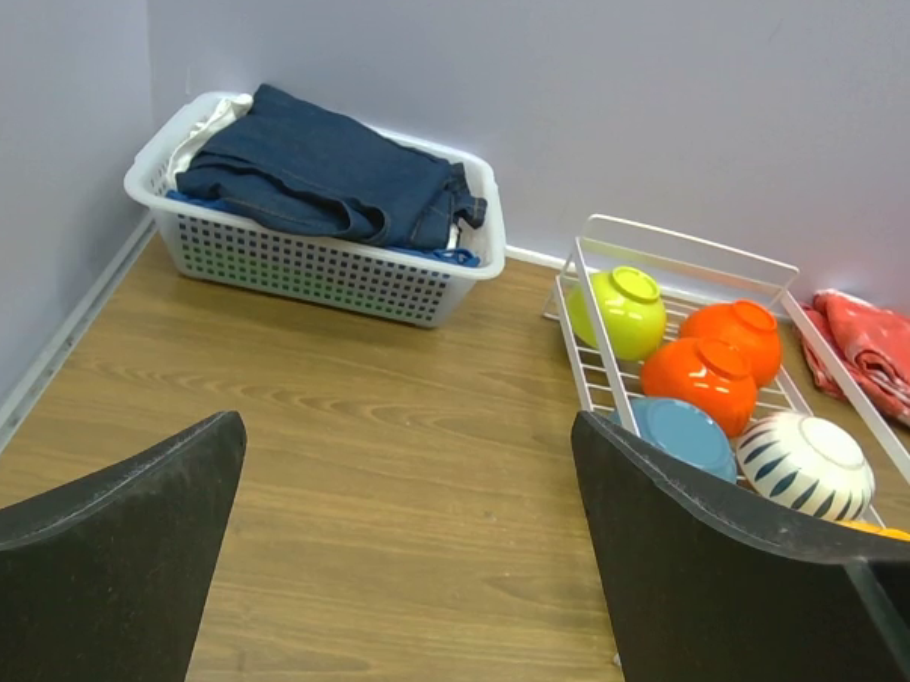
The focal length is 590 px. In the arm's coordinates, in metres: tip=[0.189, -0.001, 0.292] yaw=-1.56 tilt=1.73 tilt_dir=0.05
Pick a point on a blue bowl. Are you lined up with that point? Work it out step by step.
Blue bowl: at (676, 427)
Spot straight below the gripper: below the image
Error right in the image ≈ 0.258 m
Error up in the image ≈ 0.217 m
Image right, in the arm's axes = (cos(yaw), sin(yaw)) = (cos(-1.56), sin(-1.56)) = (0.011, -1.000)
Image up, in the arm's axes = (-sin(yaw), cos(yaw)) = (1.000, 0.011)
Move = error right × image right + error up × image up = 0.258 × (0.011, -1.000) + 0.217 × (1.000, 0.011) = (0.220, -0.256) m
New position = tip + move = (0.189, -0.001) + (0.220, -0.256) = (0.409, -0.257) m
Length of the move = √(0.220² + (-0.256)²) = 0.338 m
Lined up (within 0.02 m)? 0.338 ≥ 0.02, so no
